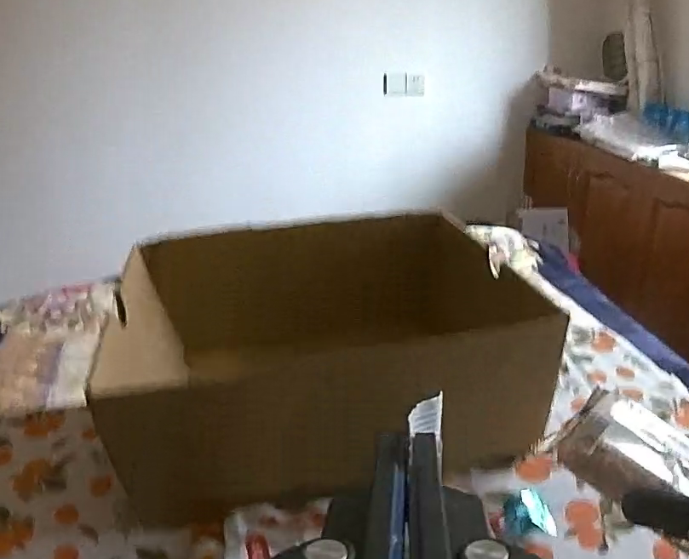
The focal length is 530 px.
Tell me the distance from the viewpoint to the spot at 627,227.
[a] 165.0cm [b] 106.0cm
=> [a] 165.0cm
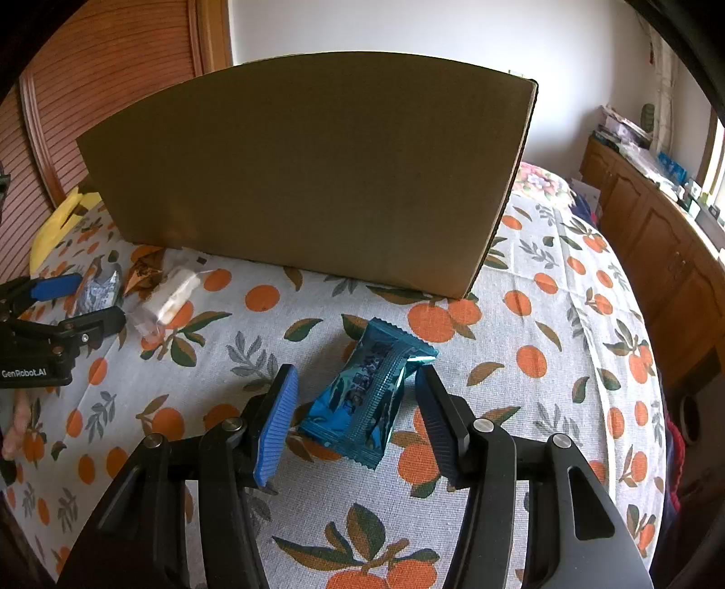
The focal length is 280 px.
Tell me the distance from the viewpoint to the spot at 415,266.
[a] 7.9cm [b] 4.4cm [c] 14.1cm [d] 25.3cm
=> [c] 14.1cm
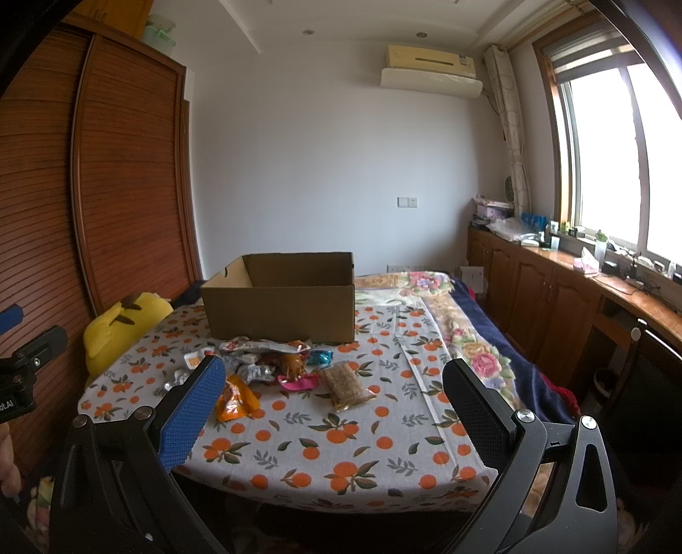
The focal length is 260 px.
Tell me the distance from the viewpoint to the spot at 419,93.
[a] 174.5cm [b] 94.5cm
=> [a] 174.5cm
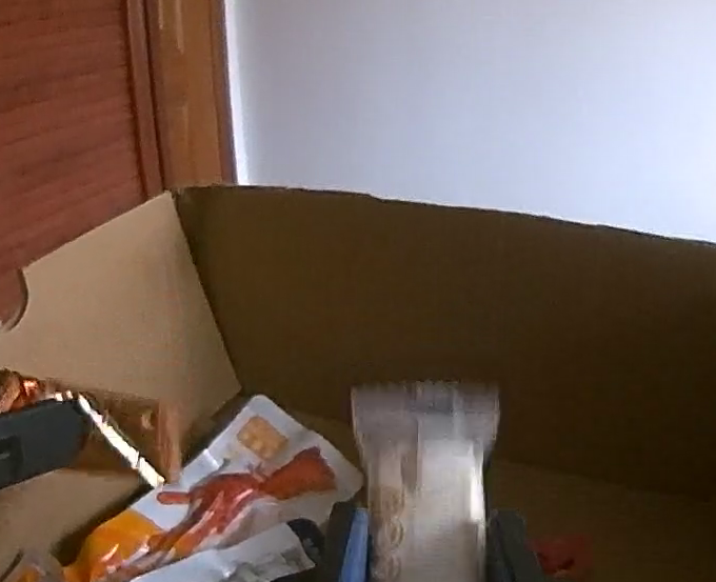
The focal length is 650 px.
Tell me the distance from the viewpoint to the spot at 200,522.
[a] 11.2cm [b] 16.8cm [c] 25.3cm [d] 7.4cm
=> [c] 25.3cm
